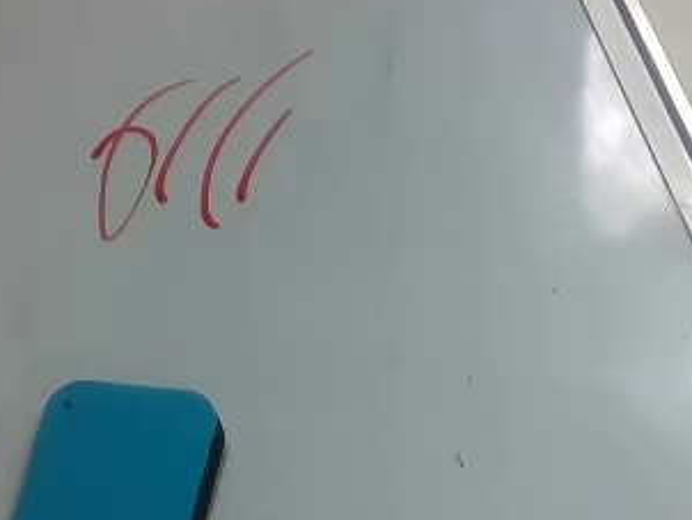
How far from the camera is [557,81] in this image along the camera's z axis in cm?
48.1

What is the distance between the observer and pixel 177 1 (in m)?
0.533

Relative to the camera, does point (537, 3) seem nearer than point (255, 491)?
No

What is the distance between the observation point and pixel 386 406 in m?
0.405

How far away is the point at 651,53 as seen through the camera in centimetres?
48.4

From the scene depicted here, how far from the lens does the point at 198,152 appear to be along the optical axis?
0.482m

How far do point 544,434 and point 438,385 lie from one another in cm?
3.5

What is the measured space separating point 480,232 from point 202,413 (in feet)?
0.357

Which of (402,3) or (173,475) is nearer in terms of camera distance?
(173,475)

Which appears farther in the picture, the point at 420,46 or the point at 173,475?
the point at 420,46

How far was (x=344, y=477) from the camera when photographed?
392 millimetres

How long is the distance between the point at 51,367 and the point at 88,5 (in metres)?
0.172

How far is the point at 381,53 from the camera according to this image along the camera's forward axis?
50.1 centimetres

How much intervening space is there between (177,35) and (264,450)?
0.619 feet

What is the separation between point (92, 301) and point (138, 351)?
0.090 feet

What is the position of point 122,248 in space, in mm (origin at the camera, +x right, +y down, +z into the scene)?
(-74, -4, 458)

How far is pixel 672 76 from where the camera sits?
475mm

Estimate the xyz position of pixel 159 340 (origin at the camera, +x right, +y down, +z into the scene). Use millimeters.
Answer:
(-59, 25, 431)

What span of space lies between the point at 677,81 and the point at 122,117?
194 mm

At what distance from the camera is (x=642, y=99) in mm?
472

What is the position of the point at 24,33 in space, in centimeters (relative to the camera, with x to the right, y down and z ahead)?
(-12.4, -8.7, 53.4)
